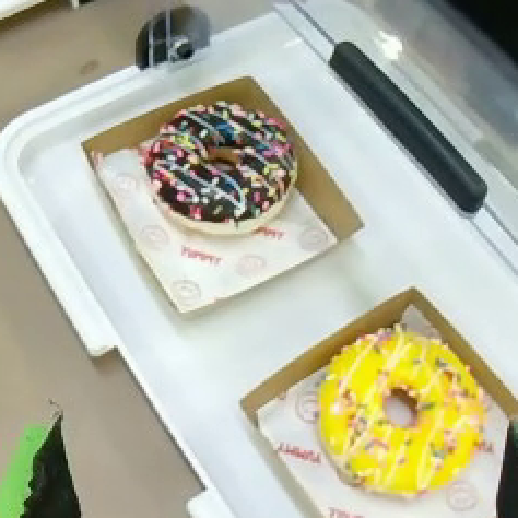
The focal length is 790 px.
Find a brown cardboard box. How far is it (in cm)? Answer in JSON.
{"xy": [383, 315], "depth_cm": 45.5}
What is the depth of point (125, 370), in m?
0.457
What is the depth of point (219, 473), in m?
0.421
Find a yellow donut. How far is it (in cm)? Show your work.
Location: (387, 457)
Edges: (321, 385), (478, 441)
Size in pixels = √((478 - 321)² + (441 - 385)²) = 167 px
Actual size ≈ 9.2 cm
Depth = focal length × actual size / size in pixels = 790 × 9.2 / 167 = 43.5 cm
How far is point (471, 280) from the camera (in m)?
0.503
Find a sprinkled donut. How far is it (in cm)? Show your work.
Location: (221, 162)
Edges: (145, 168), (296, 168)
Size in pixels = 296 - 145 = 151 px
Actual size ≈ 9.5 cm
Depth = focal length × actual size / size in pixels = 790 × 9.5 / 151 = 49.7 cm
